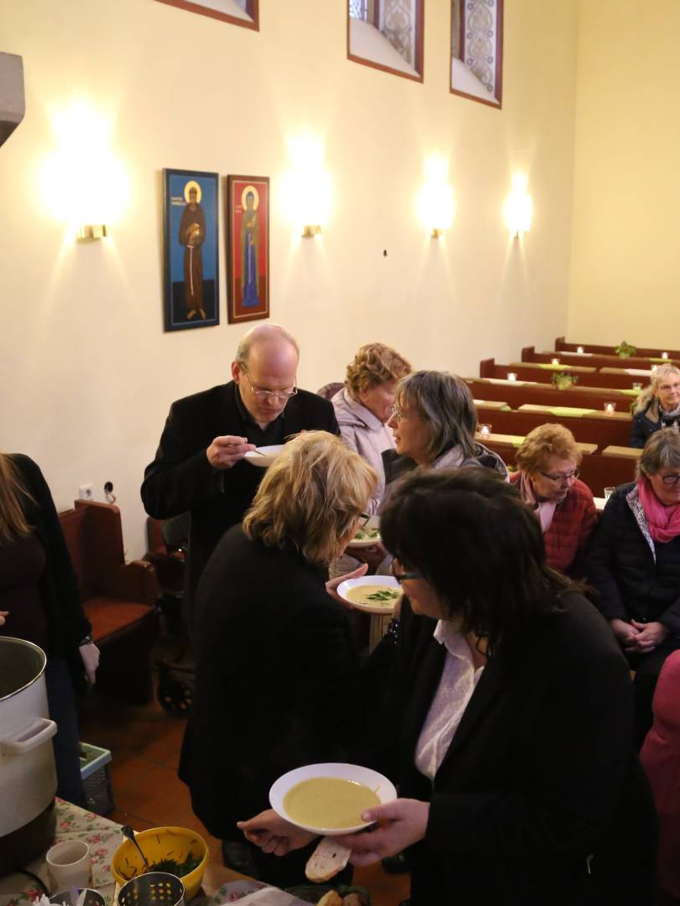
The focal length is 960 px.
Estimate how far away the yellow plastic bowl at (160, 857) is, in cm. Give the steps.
Endpoints: (111, 860), (208, 860)
Real size ≈ 18.1 cm
Size in the image = 208 - 111 = 97 px
Distance from the camera = focal length × real size / size in the image = 960 × 18.1 / 97 = 179.1 cm
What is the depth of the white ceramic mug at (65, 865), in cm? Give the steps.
Endpoints: (68, 840), (68, 890)
Real size ≈ 9.0 cm
Size in the image = 890 - 840 = 50 px
Distance from the camera = focal length × real size / size in the image = 960 × 9.0 / 50 = 172.8 cm
